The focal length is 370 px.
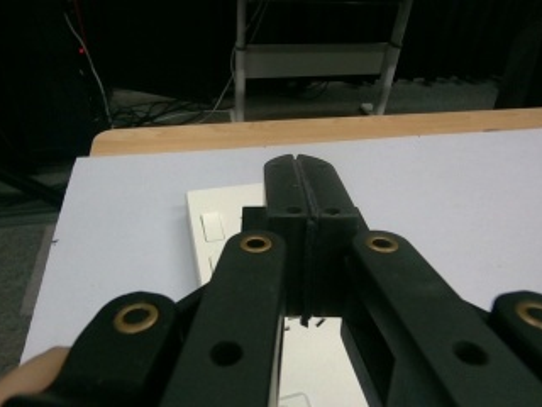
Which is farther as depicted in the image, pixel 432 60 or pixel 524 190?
pixel 432 60

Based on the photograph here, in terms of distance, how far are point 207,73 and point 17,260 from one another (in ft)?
3.715

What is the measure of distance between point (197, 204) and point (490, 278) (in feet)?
0.794

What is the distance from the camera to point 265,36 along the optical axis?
196.3cm

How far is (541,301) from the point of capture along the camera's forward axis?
61 millimetres

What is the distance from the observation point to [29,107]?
1.267 meters

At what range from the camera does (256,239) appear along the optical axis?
3.16 inches

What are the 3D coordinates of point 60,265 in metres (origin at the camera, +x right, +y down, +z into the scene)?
(-0.157, 0.046, 0.271)

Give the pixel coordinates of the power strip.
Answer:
[219,233]

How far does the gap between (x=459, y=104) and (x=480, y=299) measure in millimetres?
2210

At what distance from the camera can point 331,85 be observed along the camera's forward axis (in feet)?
7.547

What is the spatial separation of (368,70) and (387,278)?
1967 millimetres

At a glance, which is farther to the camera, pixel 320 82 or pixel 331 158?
pixel 320 82

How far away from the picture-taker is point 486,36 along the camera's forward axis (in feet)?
7.700

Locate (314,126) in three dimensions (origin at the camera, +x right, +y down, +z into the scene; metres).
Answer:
(0.059, -0.105, 0.504)

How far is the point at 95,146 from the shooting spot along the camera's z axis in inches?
17.57

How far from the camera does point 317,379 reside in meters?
0.195

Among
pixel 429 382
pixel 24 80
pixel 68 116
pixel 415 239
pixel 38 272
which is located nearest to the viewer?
pixel 429 382
